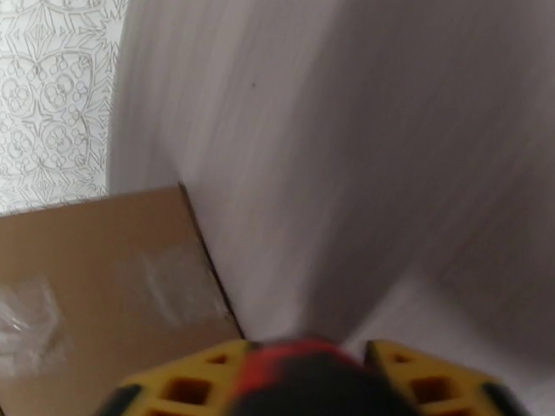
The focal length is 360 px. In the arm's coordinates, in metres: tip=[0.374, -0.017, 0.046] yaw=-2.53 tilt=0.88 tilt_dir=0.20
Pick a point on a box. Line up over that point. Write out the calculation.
Box: at (100, 291)
Going straight down, the gripper lands at: (389, 313)
Error right in the picture: about -0.131 m
Error up in the picture: about -0.025 m (measured in the arm's xy plane; from this camera angle, the point appears above the landing spot)
Picture right, in the arm's axes = (cos(yaw), sin(yaw)) = (cos(-2.53), sin(-2.53)) = (-0.819, -0.574)
Picture up, in the arm's axes = (-sin(yaw), cos(yaw)) = (0.574, -0.819)
Move = error right * picture right + error up * picture up = -0.131 * (-0.819, -0.574) + (-0.025) * (0.574, -0.819) = (0.093, 0.096) m
New position = tip + move = (0.374, -0.017) + (0.093, 0.096) = (0.467, 0.079) m
Distance to move = sqrt(0.093^2 + 0.096^2) = 0.134 m
Lined up already (within 0.02 m)? 0.134 >= 0.02, so no
